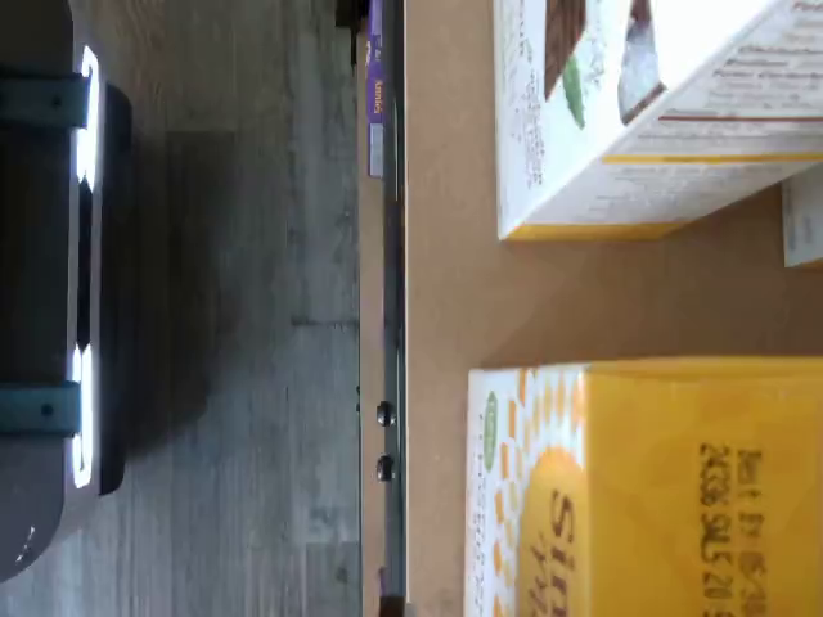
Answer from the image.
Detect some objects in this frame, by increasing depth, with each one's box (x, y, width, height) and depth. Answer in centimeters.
- white box: [494, 0, 329, 239]; 13.6 cm
- purple box: [365, 0, 19, 177]; 71.5 cm

